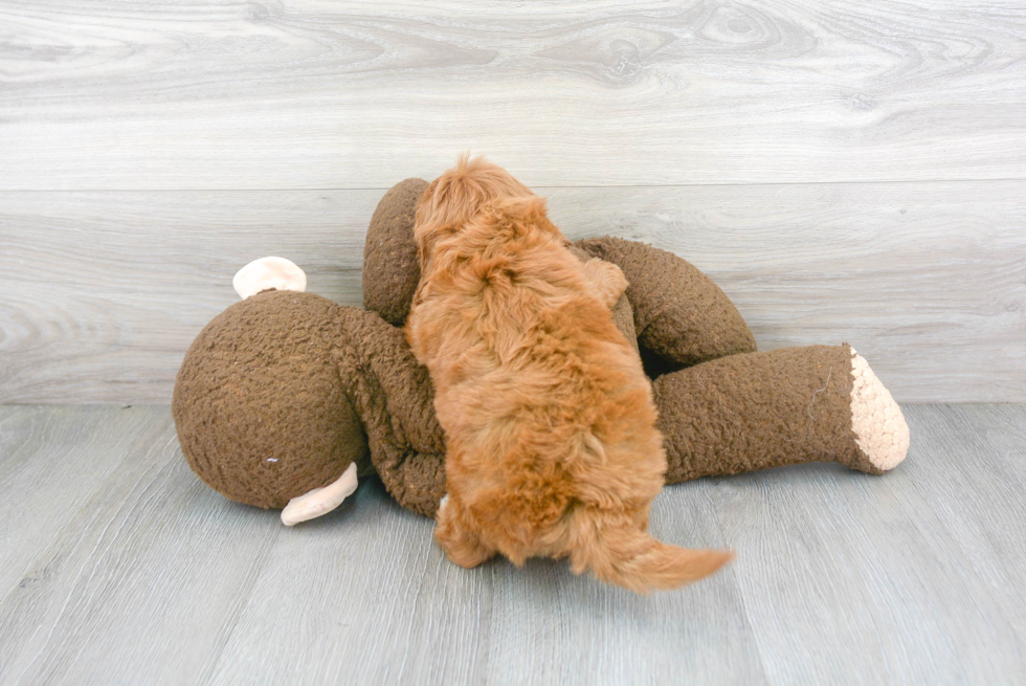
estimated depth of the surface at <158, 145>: 841 millimeters
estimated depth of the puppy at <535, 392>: 603 millimeters
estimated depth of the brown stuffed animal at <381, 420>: 736 millimeters
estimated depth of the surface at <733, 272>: 866 millimeters
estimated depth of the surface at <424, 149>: 824 millimeters
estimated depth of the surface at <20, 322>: 923 millimeters
